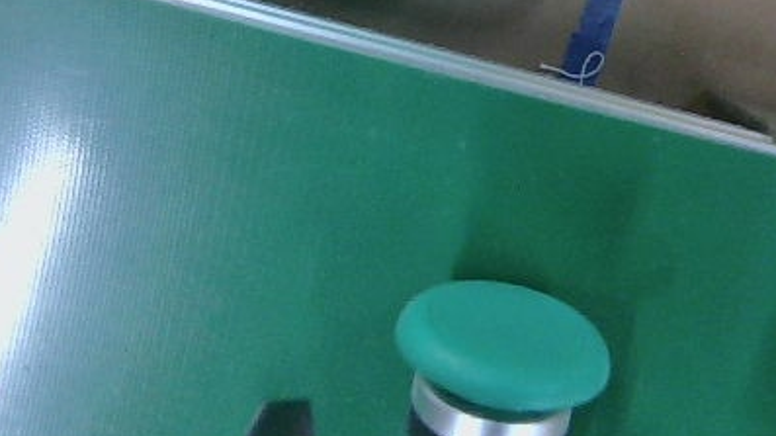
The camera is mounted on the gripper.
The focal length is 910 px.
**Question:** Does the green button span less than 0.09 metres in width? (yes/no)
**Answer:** Yes

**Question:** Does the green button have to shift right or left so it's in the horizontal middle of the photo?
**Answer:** Left

